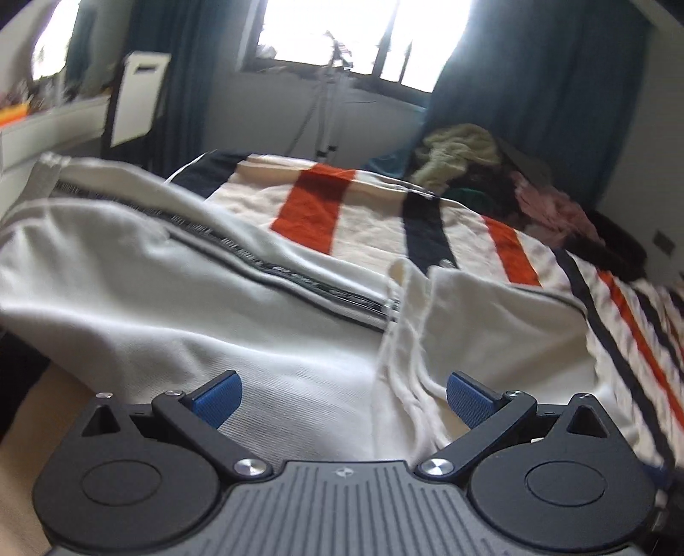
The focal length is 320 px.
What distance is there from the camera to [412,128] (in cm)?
163.4

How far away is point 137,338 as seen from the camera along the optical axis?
184 mm

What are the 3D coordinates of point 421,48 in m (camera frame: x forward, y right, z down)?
(1.449, 0.456, -1.514)

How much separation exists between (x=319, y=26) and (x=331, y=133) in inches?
30.03

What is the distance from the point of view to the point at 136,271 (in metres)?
0.23

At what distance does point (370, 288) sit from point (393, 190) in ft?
1.32

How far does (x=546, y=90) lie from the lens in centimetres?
134.5

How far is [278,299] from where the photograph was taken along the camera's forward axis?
0.29 meters

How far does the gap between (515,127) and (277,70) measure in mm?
1439

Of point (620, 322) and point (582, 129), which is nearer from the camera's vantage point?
point (620, 322)

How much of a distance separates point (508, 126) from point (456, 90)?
389 millimetres

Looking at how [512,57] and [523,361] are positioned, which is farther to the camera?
[512,57]

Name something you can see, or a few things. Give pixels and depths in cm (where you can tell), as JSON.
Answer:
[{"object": "white box", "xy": [137, 98], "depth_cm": 90.8}, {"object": "striped bedspread", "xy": [312, 205], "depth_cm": 54.7}, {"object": "cluttered shelf", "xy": [26, 120]}, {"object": "tripod", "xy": [324, 115], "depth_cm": 154.7}, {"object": "cream-white zip-up garment", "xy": [141, 295], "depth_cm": 23.2}]

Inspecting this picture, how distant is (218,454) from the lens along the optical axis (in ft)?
0.21

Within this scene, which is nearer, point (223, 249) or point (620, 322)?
point (223, 249)

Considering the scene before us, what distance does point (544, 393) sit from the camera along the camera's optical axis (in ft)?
0.91

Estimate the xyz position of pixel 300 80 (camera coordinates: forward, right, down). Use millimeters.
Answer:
(1498, -257, -1242)

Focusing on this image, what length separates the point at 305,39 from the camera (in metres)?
1.45
